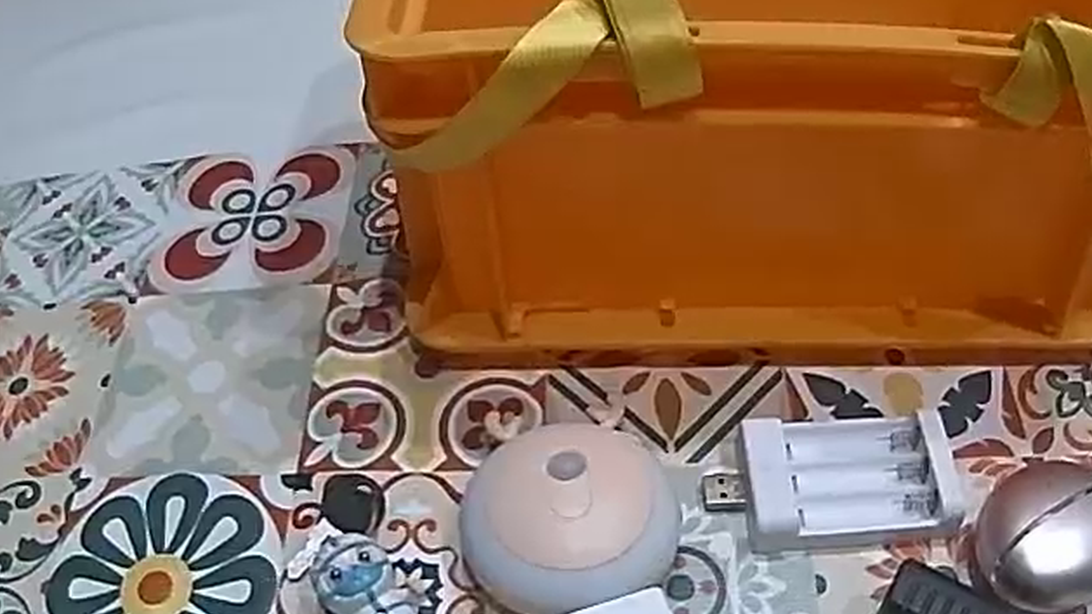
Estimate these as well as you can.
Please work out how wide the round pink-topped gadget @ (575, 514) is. ~70 millimeters
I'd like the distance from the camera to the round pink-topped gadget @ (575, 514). ~334 millimeters
